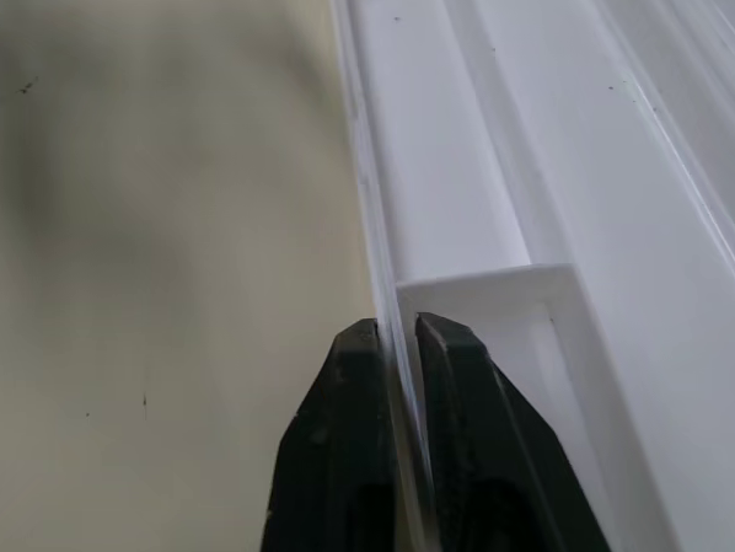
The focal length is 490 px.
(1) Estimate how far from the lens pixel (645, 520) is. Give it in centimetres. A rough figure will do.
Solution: Maybe 9 cm.
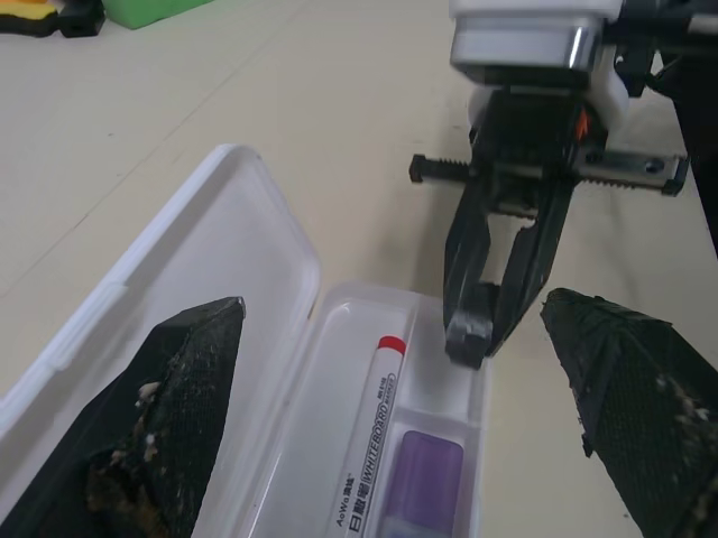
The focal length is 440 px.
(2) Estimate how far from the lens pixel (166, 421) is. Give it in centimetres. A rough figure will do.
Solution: Maybe 6 cm.
